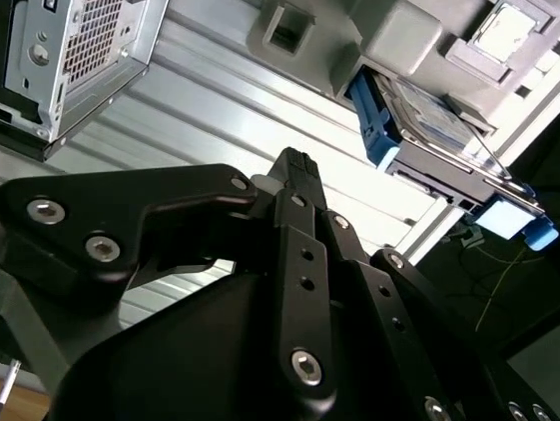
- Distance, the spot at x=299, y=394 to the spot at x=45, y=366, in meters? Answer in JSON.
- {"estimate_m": 0.043}
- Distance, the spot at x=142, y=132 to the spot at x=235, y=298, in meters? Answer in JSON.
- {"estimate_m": 0.335}
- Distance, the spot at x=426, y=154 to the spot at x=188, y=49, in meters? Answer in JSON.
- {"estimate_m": 0.227}
